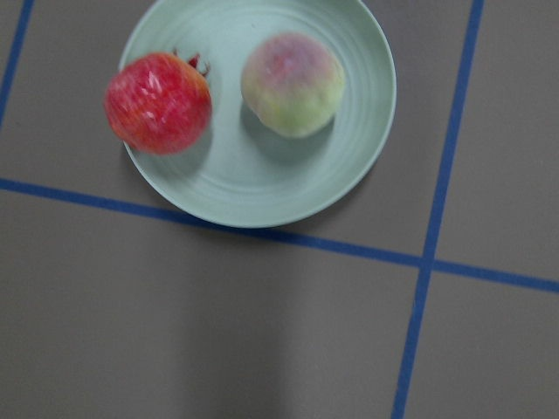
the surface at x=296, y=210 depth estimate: 32.5 centimetres
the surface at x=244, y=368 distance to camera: 34.8 centimetres
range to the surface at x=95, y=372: 35.4 centimetres
